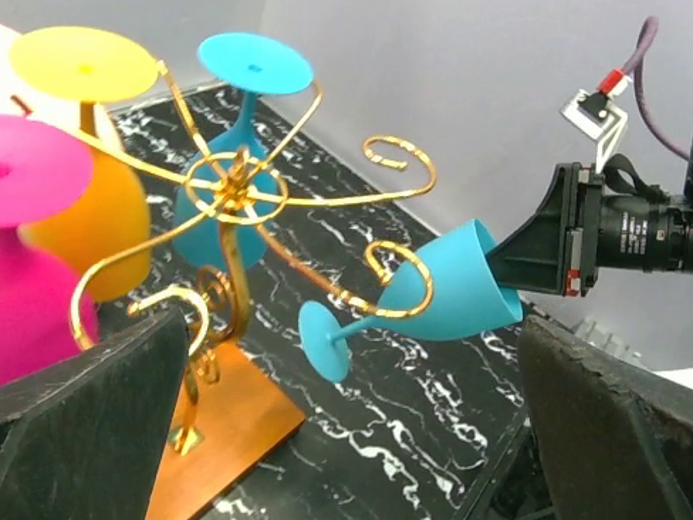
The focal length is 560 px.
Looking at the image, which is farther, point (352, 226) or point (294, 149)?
point (294, 149)

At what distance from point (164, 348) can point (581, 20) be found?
69.8cm

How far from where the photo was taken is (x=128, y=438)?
115 mm

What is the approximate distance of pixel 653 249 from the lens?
0.39m

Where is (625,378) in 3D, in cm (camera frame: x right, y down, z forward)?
(4.9, 2.1, 9.6)

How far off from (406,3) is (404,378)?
52.5cm

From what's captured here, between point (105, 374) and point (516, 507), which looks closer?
point (105, 374)

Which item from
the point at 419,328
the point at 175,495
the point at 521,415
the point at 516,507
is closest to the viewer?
the point at 419,328

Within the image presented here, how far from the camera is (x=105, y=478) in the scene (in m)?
0.10

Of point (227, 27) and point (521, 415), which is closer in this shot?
point (521, 415)

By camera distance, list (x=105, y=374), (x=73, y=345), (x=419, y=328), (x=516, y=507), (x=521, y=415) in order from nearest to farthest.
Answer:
1. (x=105, y=374)
2. (x=73, y=345)
3. (x=419, y=328)
4. (x=516, y=507)
5. (x=521, y=415)

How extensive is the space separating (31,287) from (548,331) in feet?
0.89

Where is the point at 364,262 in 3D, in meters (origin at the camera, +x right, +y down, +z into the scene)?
(0.025, 0.003, 0.782)

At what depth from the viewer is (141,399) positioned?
121 mm

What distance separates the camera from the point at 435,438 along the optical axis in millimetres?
622

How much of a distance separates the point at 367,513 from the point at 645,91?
1.893 ft

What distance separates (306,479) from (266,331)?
0.18 metres

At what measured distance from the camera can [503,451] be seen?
0.64 metres

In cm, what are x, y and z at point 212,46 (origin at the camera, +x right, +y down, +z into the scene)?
(-8.8, -14.0, 36.4)

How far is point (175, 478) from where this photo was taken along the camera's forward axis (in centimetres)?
48.4

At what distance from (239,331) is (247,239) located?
9.7 cm

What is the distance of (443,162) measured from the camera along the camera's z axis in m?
0.87

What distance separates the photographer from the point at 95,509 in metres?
0.10
